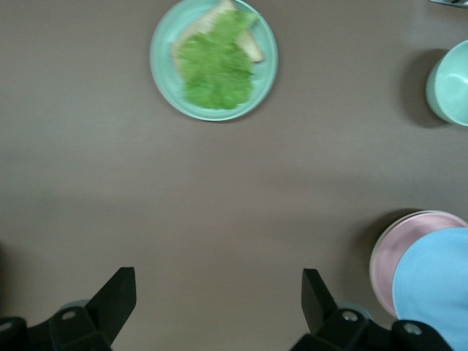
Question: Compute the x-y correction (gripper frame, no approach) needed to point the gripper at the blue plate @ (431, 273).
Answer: right: 32.1 centimeters, then down: 11.4 centimeters

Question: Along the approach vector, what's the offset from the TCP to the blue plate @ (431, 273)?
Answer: ~27.5 centimeters

